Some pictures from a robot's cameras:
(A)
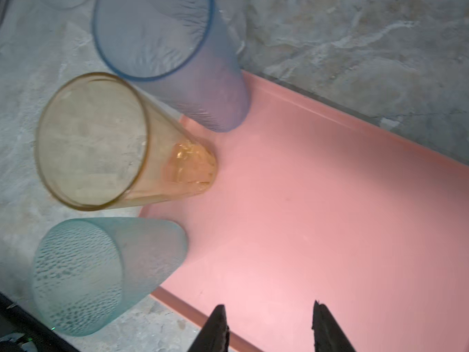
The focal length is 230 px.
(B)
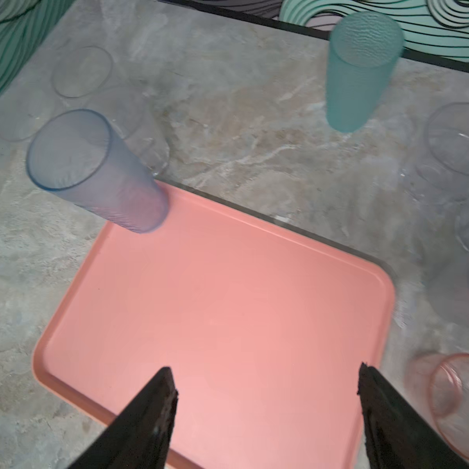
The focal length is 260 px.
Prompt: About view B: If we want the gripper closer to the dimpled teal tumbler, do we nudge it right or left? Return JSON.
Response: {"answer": "right"}

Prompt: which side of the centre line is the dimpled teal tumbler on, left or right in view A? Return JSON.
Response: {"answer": "left"}

